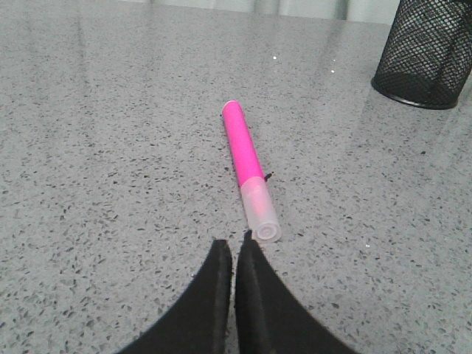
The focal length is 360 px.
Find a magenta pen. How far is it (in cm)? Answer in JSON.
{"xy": [262, 221], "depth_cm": 18.5}
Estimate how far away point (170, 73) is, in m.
0.342
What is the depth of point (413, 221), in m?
0.206
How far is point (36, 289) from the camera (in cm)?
14.9
